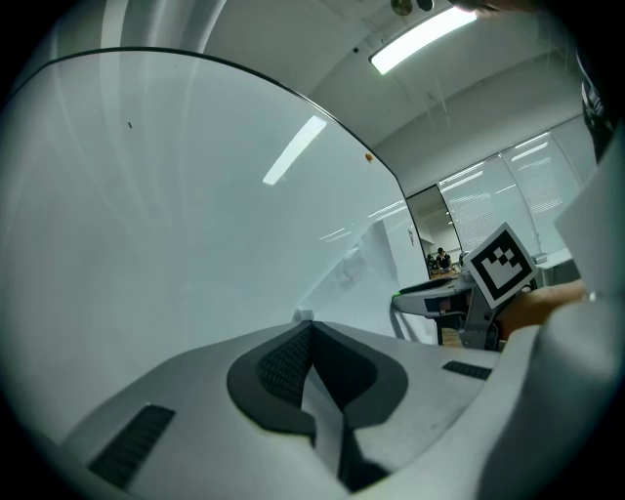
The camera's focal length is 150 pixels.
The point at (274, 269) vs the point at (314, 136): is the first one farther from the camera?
No
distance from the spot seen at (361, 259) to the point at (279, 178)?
It's about 142mm.
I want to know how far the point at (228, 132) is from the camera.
The camera is 113mm from the point at (228, 132).
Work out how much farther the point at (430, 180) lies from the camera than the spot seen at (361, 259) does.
Just about 1701mm.
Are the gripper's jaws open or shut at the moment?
The gripper's jaws look closed or nearly closed, with their far tips together.
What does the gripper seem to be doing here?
Possibly working at a whiteboard.
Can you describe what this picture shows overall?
A fisheye view looks past a gripper with dark textured fingers toward a large, glossy white panel that reflects the ceiling lights. To the right are another device with a black-and-white square marker, part of someone's arm, and glass panels. A person is visible in the background of the bright indoor room.
